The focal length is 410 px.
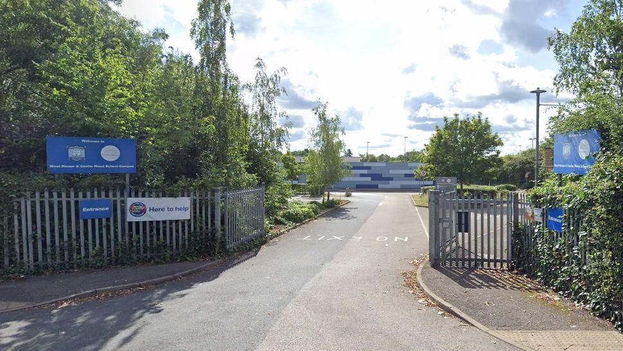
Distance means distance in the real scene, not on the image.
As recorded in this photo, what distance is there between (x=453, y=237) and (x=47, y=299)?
8.29 metres

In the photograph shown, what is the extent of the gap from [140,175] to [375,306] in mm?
7198

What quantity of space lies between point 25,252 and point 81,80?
4.00 metres

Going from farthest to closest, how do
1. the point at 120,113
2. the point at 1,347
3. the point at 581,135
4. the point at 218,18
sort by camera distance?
the point at 218,18, the point at 120,113, the point at 581,135, the point at 1,347

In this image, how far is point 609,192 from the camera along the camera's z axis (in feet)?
17.7

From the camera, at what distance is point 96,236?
360 inches

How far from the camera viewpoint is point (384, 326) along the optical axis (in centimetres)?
568

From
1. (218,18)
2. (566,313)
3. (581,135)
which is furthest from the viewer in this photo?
(218,18)

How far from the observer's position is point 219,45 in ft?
44.5

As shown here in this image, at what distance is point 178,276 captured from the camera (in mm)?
8531

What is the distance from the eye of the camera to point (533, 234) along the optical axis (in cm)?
794

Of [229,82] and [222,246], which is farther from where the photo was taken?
[229,82]

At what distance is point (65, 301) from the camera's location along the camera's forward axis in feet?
22.5

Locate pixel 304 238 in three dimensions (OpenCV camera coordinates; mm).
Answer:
(-231, 2170, 13938)

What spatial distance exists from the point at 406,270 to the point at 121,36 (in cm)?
1213

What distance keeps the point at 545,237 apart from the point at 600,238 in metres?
1.74

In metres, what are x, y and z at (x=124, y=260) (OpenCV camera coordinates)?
(-4.25, 1.93, 9.23)

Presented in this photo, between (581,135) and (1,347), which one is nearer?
(1,347)

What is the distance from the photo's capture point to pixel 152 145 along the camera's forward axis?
10883 millimetres

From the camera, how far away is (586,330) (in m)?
5.36

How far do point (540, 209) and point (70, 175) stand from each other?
1027cm

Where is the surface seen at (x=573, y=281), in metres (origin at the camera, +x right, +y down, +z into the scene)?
(4.17, 1.69, 6.46)
